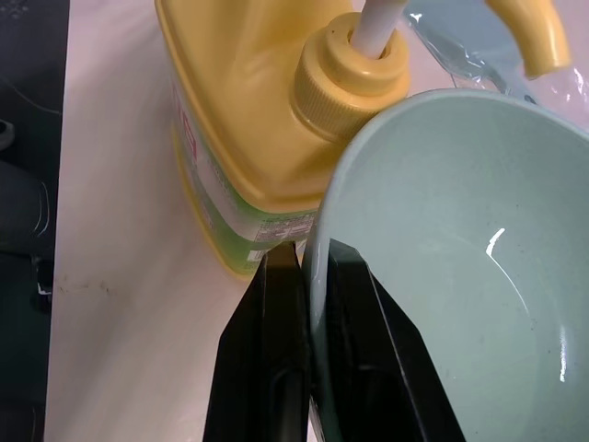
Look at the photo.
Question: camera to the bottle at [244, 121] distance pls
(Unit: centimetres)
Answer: Approximately 11.1 cm.

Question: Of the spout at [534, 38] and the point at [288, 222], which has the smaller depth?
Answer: The spout at [534, 38].

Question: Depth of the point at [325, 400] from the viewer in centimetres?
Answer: Approximately 6.5 cm.

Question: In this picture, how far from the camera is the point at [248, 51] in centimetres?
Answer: Approximately 11.3 cm.

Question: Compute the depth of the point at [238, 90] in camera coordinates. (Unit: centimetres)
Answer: Approximately 11.3 cm.

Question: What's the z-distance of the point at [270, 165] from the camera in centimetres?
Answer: Approximately 10.7 cm.

